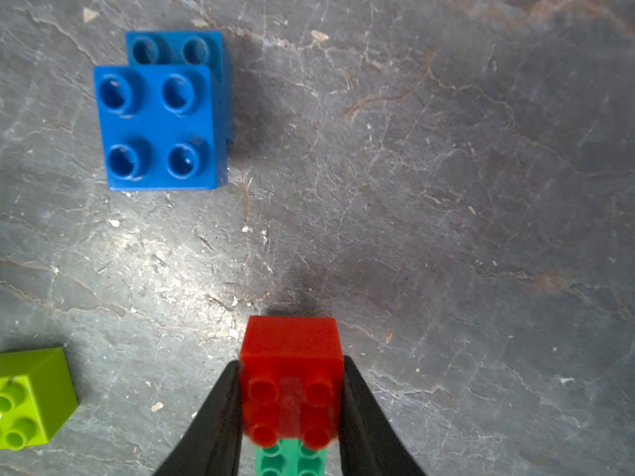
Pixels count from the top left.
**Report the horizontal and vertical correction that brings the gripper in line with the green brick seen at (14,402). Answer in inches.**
left: 4.3; down: 0.7

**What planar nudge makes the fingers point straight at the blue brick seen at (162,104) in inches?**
left: 1.4; up: 3.3

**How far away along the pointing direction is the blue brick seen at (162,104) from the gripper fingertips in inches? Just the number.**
0.6

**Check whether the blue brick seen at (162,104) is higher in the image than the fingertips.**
yes

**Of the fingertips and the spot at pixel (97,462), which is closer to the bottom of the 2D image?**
the spot at pixel (97,462)

